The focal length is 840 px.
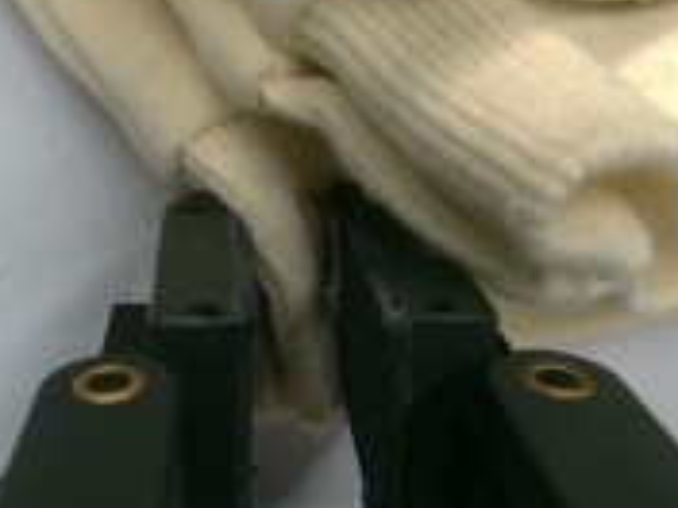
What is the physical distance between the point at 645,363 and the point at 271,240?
0.060 metres

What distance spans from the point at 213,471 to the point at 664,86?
0.189 feet

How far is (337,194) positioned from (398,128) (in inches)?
0.74

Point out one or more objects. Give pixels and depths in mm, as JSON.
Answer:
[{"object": "cream garment", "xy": [583, 98], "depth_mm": 70}]

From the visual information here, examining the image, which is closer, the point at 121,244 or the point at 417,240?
the point at 417,240

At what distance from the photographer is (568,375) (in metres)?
0.073

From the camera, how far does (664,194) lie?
74 millimetres

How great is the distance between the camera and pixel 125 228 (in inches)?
4.50

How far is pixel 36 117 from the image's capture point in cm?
12.0

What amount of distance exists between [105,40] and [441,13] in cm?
4.1

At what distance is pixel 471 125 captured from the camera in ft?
0.233

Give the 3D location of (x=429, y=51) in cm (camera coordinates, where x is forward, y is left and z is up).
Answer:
(7.5, -0.8, 1.7)

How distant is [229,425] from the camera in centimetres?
7.3

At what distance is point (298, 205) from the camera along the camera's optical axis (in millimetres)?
92

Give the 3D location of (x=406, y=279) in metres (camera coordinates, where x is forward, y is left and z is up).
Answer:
(0.078, -0.006, -0.002)

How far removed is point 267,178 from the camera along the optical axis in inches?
3.59

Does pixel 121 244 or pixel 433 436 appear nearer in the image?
pixel 433 436

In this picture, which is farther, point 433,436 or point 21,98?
point 21,98
